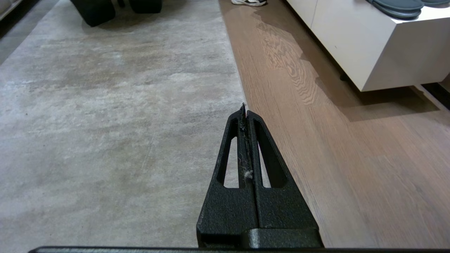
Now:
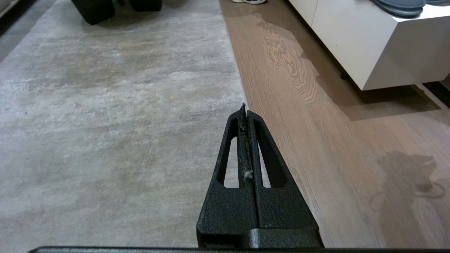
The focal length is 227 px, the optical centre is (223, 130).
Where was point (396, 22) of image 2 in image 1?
[395, 24]
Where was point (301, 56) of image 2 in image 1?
[301, 57]
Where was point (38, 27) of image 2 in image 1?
[38, 29]
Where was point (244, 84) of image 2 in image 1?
[244, 86]
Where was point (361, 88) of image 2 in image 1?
[360, 89]
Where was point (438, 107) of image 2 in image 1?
[437, 108]
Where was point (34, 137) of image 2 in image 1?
[35, 138]
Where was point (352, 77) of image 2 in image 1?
[351, 78]
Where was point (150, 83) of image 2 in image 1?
[150, 85]
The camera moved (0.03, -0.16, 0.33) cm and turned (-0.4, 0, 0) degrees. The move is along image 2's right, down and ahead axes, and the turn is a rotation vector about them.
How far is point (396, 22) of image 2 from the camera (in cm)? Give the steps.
Match in image 1: (395, 24)
Lens distortion: small
Without the rotation = (395, 24) rotated by (0.4, 0, 0) degrees = (396, 22)
Parallax in x = 396 − 396 = 0 px, too small to triangulate
Depth ≈ 72.9 cm
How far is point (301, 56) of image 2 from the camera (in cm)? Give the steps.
Match in image 1: (301, 57)
Lens distortion: small
Without the rotation = (301, 57) rotated by (0.4, 0, 0) degrees = (301, 55)
Parallax in y = 55 − 56 = -1 px, too small to triangulate
Depth ≈ 131.2 cm
